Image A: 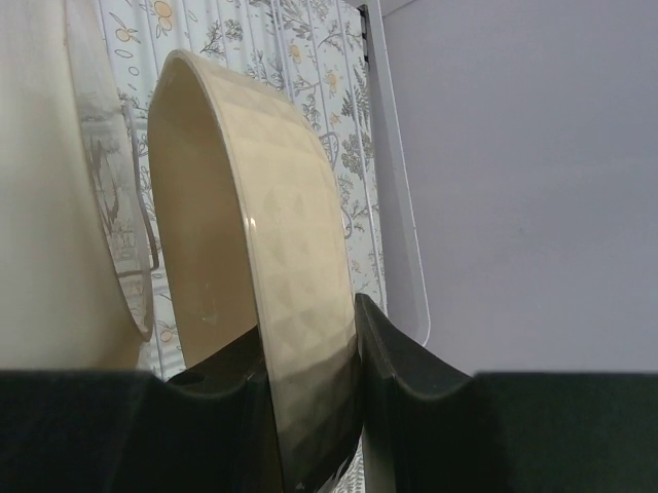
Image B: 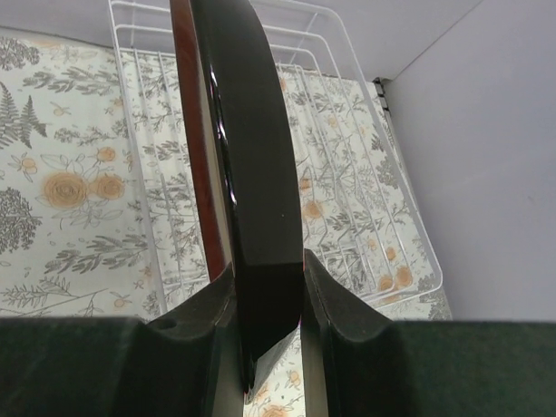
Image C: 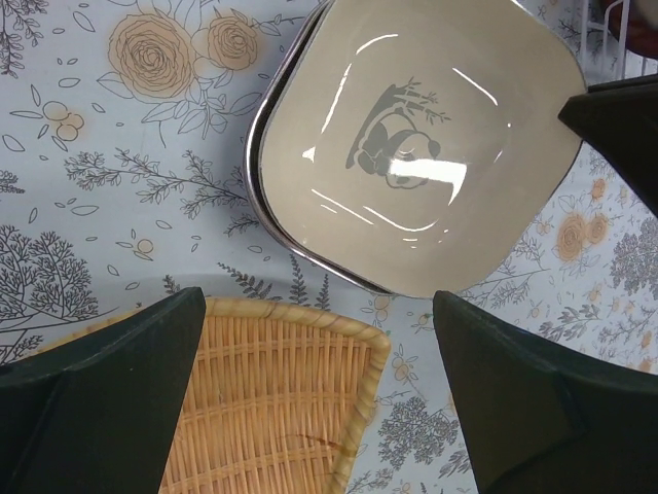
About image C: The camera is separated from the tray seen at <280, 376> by 24 cm.
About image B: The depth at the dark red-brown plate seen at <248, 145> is 10 cm.
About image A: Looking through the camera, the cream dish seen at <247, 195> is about 8 cm away.
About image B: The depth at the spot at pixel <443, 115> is 59 cm.
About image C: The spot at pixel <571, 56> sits 18 cm from the camera.
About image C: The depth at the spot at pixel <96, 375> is 8 cm.
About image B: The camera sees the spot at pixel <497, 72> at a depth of 51 cm.
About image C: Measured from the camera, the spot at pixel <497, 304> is 34 cm away.
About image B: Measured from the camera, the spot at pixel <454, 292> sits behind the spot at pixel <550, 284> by 12 cm.
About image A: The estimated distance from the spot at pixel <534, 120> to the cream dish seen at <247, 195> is 44 cm.
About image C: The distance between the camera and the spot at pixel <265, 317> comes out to 21 cm.
